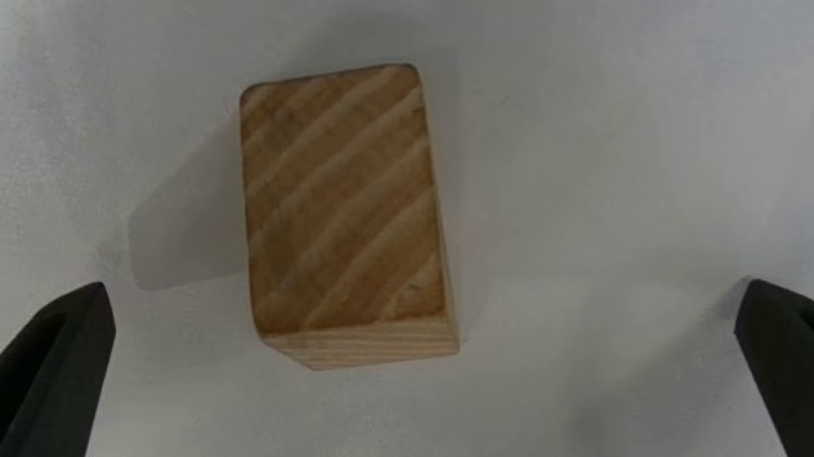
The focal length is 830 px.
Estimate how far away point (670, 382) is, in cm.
13.8
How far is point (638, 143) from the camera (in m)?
0.114
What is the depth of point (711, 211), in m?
0.120
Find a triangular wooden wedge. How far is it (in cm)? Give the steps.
Location: (347, 215)
Edges: (246, 234), (440, 206)
Size in pixels = √((440 - 246)² + (234 - 206)²) = 196 px
Actual size ≈ 2.5 cm
Distance = focal length × actual size / size in pixels = 830 × 2.5 / 196 = 10.6 cm
